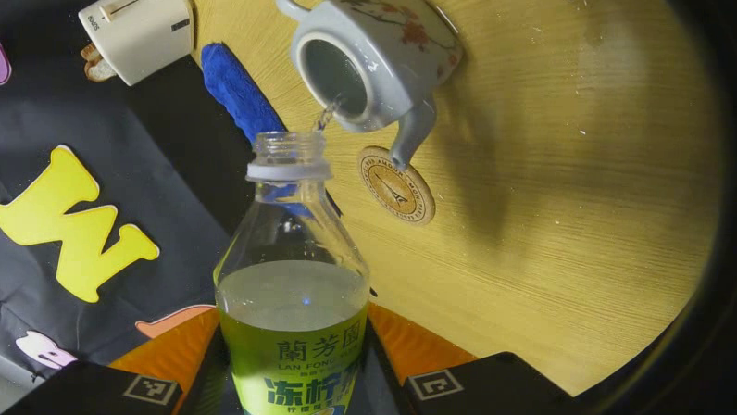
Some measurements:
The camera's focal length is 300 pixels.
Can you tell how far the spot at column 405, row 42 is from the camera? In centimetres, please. about 9.4 cm
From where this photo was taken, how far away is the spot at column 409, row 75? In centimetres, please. about 9.5 cm
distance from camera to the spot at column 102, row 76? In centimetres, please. about 27.1 cm
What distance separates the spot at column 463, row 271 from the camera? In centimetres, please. about 28.8 cm
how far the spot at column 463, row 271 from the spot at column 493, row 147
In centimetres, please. about 17.1 cm
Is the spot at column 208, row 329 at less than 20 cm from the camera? yep
